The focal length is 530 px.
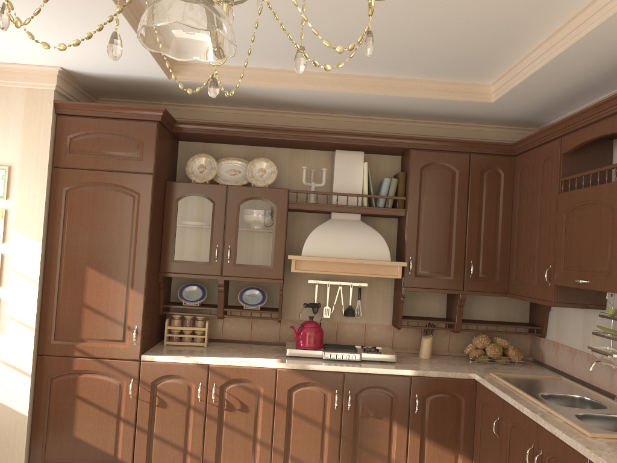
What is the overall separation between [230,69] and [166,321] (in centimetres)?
166

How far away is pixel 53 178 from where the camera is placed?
3.19 metres

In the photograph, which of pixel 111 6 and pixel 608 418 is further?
pixel 608 418

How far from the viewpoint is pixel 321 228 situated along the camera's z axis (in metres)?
3.54

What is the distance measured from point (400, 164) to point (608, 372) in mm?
1848

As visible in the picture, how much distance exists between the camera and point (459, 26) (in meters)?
2.49

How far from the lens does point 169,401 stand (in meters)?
3.17

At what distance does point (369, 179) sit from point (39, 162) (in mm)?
2064

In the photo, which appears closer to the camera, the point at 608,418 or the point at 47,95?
the point at 608,418

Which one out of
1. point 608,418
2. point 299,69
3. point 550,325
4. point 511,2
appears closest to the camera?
point 299,69

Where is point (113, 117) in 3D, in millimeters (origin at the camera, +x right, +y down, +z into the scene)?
(-1169, -685, 3204)

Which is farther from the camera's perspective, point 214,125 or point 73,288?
point 214,125

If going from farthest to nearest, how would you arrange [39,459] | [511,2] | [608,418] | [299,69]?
[39,459]
[608,418]
[511,2]
[299,69]

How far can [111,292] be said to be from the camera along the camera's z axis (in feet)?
10.4

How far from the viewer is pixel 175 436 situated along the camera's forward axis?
10.4 ft

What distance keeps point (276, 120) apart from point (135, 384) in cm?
199

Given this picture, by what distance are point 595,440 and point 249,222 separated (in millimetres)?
2258

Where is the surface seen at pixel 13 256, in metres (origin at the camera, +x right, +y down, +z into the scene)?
(-1.73, 0.15, 3.13)

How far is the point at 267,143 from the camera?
12.1 ft

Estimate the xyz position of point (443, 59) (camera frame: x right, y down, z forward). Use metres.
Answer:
(0.74, -0.94, 2.91)

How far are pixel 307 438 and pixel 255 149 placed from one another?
1.97 meters

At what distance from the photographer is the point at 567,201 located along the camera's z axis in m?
2.86

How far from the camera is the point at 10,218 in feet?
10.3
